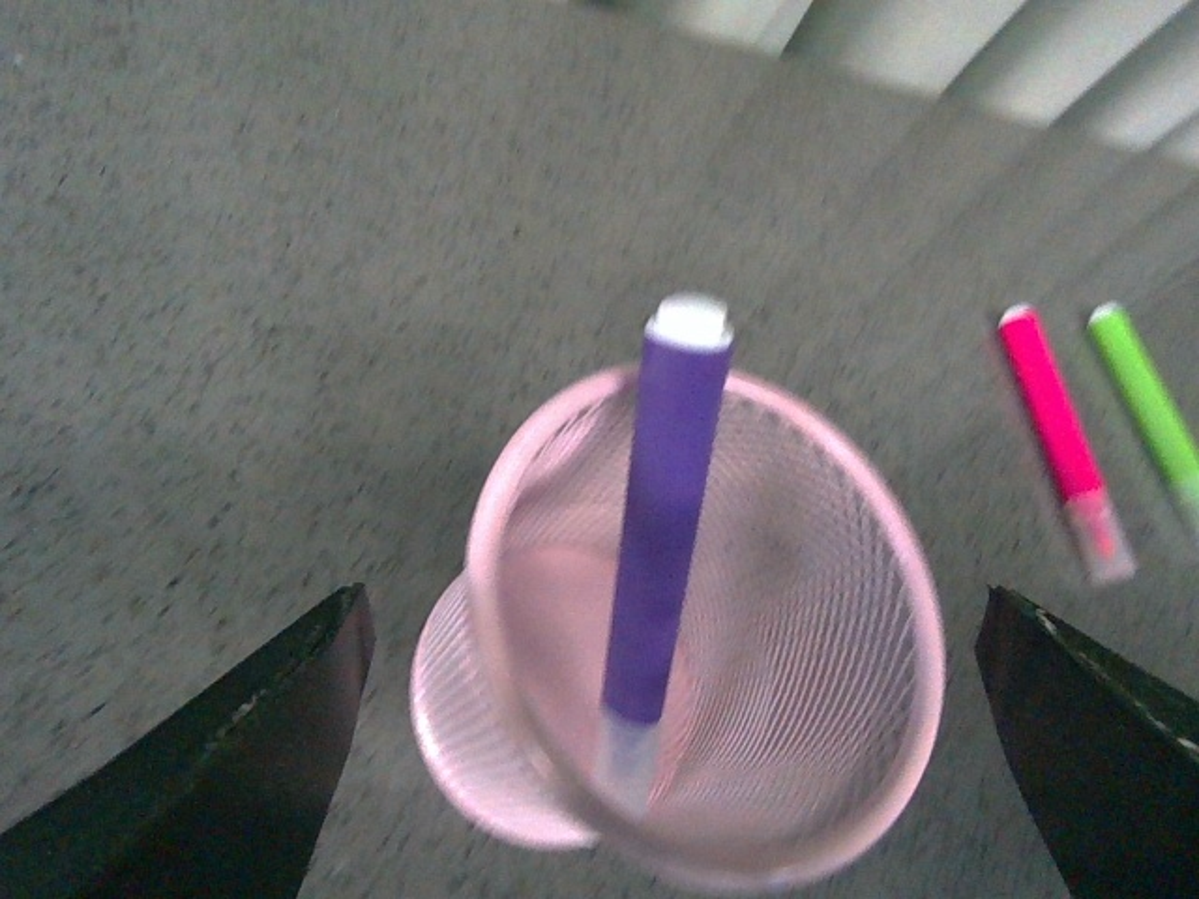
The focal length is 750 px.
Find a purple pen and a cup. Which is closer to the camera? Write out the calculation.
Purple pen: pixel (669, 525), depth ≈ 13.5 cm
Cup: pixel (825, 560), depth ≈ 15.5 cm
Depths: 13.5 < 15.5
Answer: purple pen
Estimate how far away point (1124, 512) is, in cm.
33.2
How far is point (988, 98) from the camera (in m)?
0.477
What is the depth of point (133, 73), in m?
0.254
